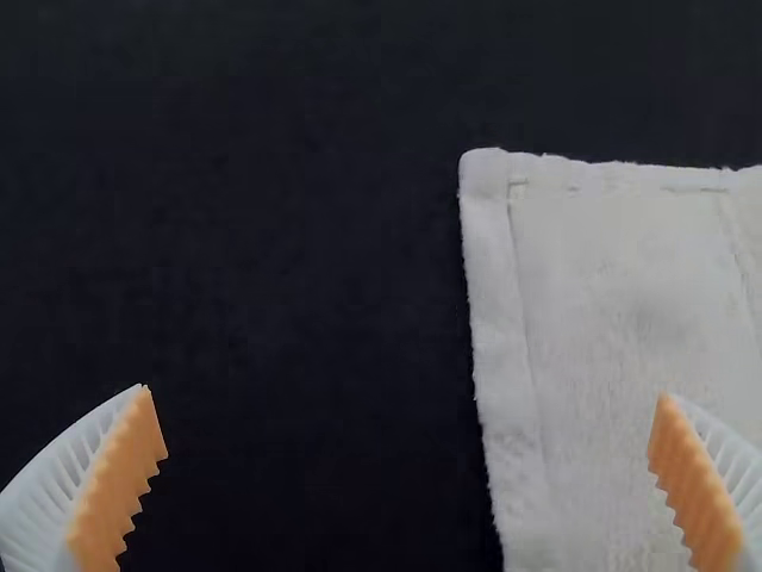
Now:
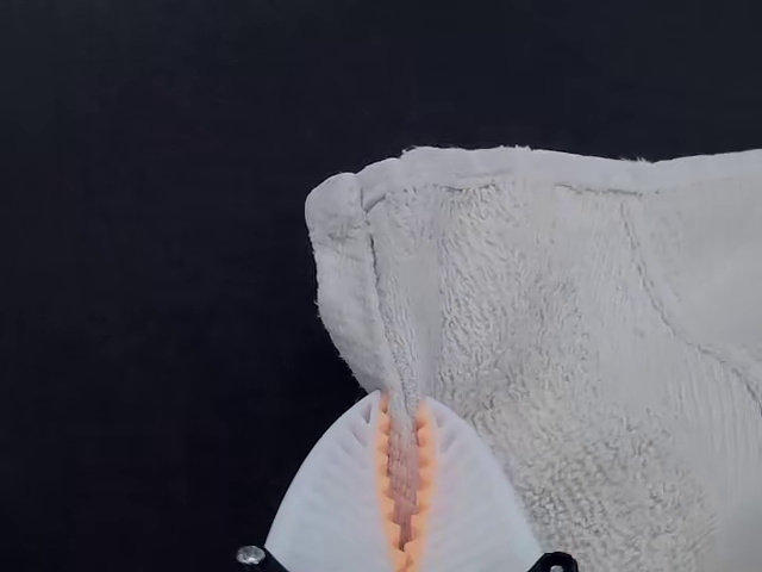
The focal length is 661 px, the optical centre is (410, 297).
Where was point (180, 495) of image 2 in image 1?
[322, 507]
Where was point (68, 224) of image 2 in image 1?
[214, 199]
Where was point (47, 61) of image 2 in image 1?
[191, 27]
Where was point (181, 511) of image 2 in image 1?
[321, 525]
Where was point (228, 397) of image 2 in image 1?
[390, 408]
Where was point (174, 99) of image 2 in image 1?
[343, 93]
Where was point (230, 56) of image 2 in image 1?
[403, 62]
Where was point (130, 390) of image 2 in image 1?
[276, 387]
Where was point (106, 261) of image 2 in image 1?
[259, 245]
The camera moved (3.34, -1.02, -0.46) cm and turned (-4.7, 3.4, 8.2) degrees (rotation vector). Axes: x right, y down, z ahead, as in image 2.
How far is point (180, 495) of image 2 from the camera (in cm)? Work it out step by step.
In image 1: (322, 507)
Lens distortion: too large to triangulate
Estimated depth ≈ 14.1 cm
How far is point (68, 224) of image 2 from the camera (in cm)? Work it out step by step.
In image 1: (214, 199)
Lens distortion: too large to triangulate
Estimated depth ≈ 16.7 cm
